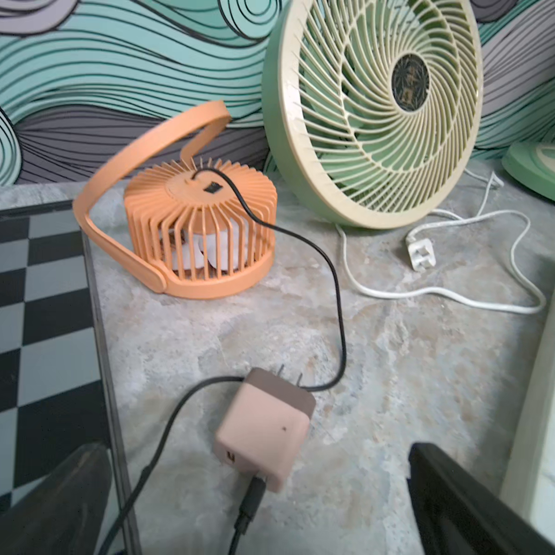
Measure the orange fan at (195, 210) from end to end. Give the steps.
Real size ≈ 13.8 cm
Edges: (114, 259), (260, 172)
Size in pixels = √((260 − 114)² + (259 − 172)²) = 170 px
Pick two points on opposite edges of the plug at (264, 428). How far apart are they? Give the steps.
Real size ≈ 3.9 cm
Edges: (227, 410), (300, 446)
Size in pixels = √((300 − 227)² + (446 − 410)²) = 81 px
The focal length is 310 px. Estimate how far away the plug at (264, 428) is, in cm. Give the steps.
Depth = focal length × real size ÷ size in pixels = 310 × 3.9 ÷ 81 = 14.9 cm
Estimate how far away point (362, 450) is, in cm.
17.2
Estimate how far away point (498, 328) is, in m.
0.244
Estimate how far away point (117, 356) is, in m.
0.205
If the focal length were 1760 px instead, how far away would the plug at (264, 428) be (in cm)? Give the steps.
Depth = focal length × real size ÷ size in pixels = 1760 × 3.9 ÷ 81 = 84.7 cm
